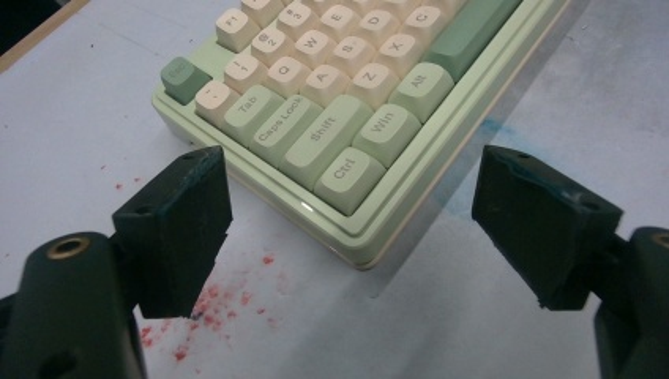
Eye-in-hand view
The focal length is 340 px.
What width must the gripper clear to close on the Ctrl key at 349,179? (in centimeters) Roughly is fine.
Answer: 2
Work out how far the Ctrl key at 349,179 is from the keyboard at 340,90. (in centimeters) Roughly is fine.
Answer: 5
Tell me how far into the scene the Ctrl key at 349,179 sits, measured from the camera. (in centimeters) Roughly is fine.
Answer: 12
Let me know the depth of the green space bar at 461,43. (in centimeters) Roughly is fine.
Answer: 14
